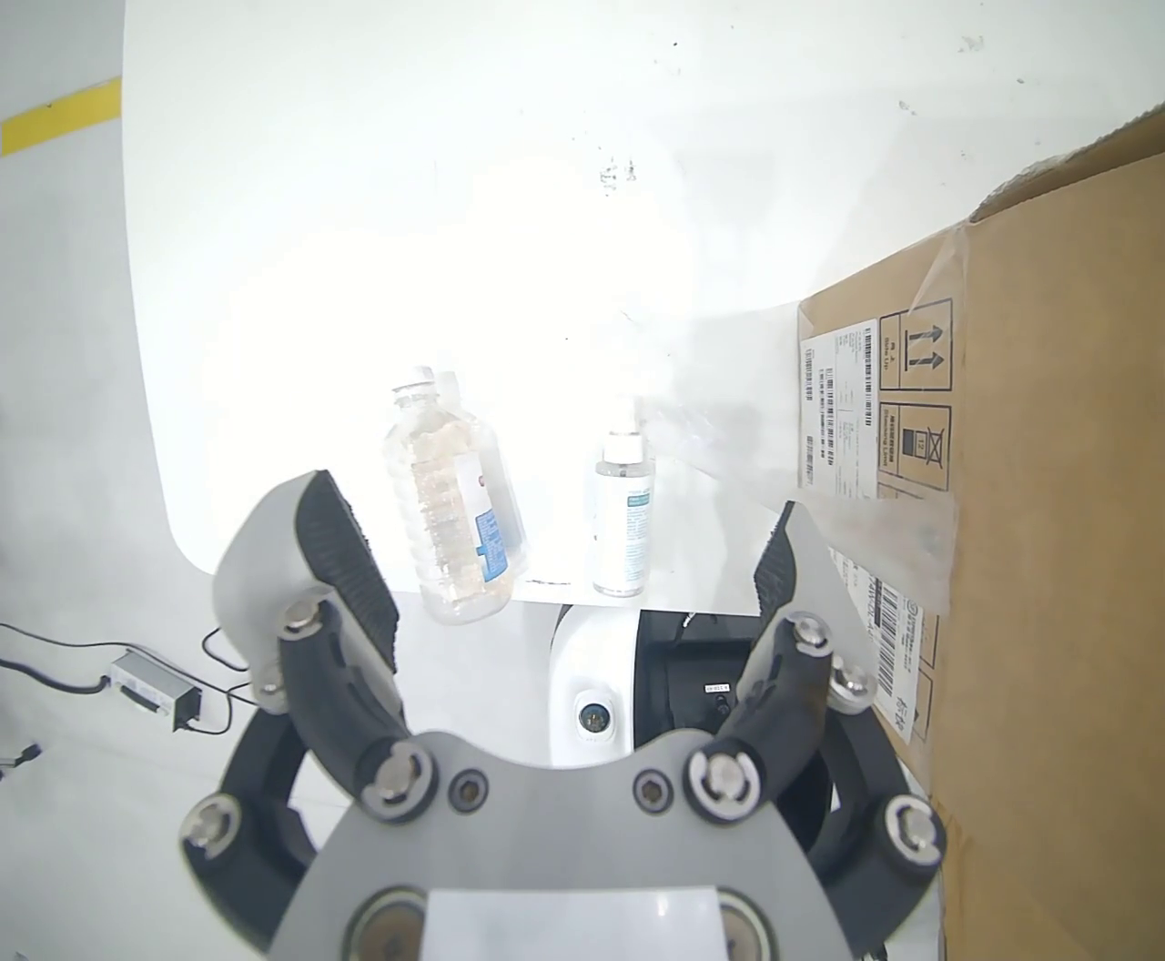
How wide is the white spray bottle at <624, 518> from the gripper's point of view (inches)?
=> 1.6 in
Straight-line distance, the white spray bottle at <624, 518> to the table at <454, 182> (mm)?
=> 268 mm
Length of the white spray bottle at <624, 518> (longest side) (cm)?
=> 14.3 cm
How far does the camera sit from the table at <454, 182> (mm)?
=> 304 mm
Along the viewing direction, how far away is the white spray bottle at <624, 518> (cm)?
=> 30.0 cm
